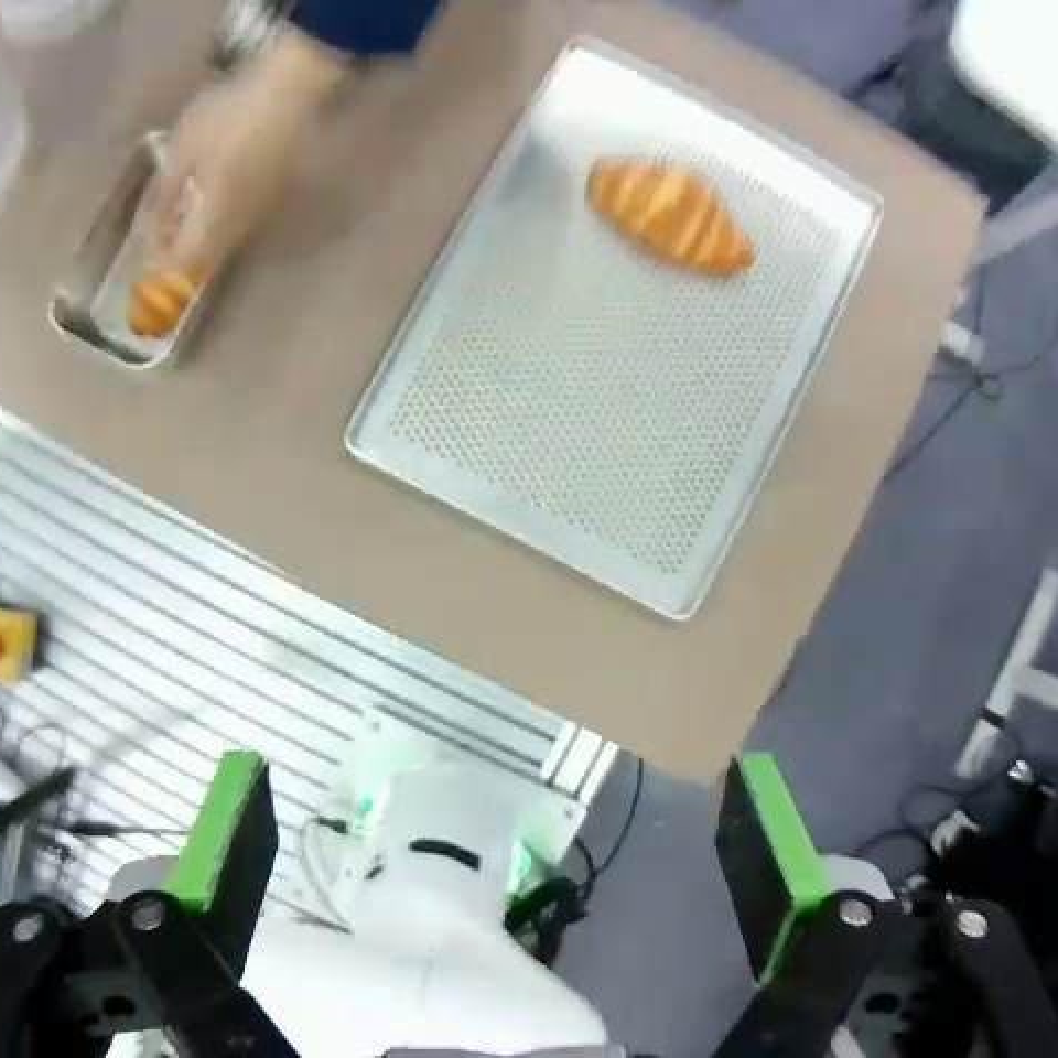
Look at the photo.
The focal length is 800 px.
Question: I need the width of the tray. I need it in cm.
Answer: 31.0 cm

